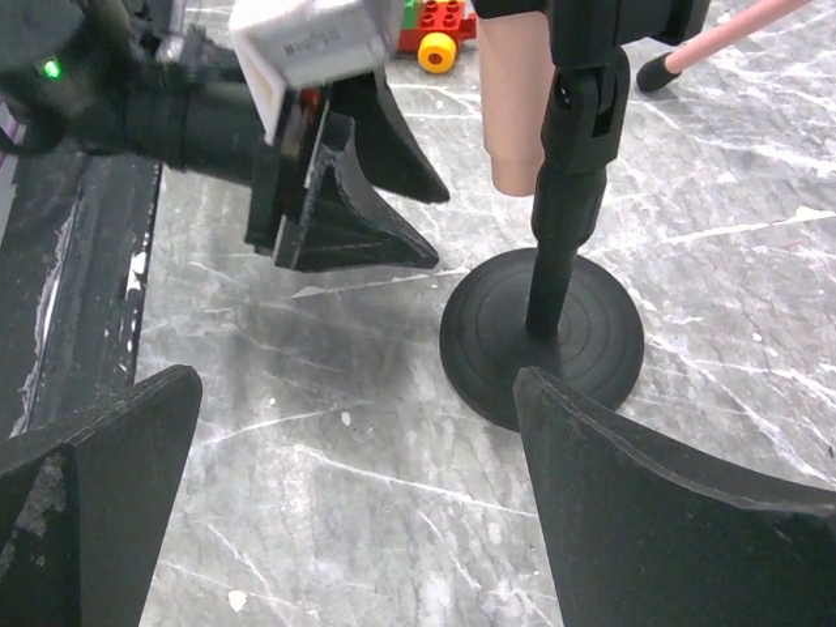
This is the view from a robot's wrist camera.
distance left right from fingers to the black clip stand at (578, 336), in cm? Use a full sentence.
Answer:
Seen from the wrist camera, the black clip stand at (578, 336) is offset from the fingertips by 11.4 cm right.
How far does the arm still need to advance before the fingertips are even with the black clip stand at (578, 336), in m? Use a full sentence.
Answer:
Ignoring sideways offset, the black clip stand at (578, 336) is ahead of the fingertips along the tool axis by 0.103 m.
